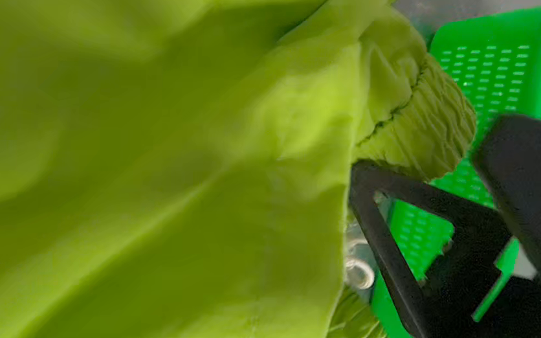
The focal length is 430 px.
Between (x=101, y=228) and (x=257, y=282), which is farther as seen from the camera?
(x=257, y=282)

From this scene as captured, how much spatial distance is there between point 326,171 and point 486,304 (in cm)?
13.4

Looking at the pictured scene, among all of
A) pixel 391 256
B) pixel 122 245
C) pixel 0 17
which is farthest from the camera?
pixel 391 256

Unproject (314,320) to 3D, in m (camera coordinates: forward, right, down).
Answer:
(0.135, 0.011, 0.041)

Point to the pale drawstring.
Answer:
[358, 265]

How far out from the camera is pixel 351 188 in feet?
0.685

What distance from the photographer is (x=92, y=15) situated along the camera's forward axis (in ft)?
0.349

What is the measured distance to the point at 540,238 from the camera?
0.364 feet

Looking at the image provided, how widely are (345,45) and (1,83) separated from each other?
96 millimetres

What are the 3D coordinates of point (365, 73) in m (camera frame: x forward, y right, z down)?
(0.181, 0.035, -0.036)

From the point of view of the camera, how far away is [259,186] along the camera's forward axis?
0.423ft

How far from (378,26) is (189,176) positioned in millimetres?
109

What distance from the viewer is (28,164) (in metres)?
0.102

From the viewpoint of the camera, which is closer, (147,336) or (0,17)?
(0,17)

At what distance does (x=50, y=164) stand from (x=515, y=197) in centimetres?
11.1

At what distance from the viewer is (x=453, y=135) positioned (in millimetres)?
221

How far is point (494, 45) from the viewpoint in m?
0.436

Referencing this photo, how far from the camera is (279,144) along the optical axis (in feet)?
0.427
